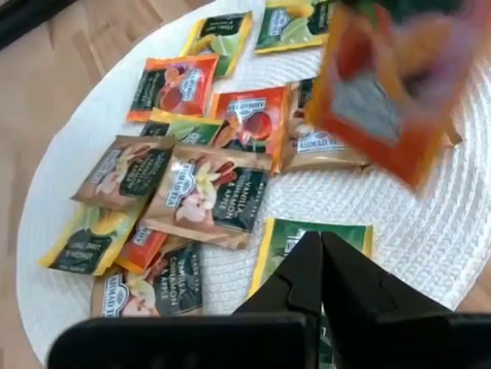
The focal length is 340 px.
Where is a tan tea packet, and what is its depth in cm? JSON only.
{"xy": [120, 182], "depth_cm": 24.9}
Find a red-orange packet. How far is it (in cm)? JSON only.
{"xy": [251, 110], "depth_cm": 25.0}
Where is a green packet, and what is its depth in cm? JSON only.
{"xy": [297, 20], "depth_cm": 29.1}
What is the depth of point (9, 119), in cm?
35.9
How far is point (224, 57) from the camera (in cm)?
29.5
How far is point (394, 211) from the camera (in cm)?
18.3
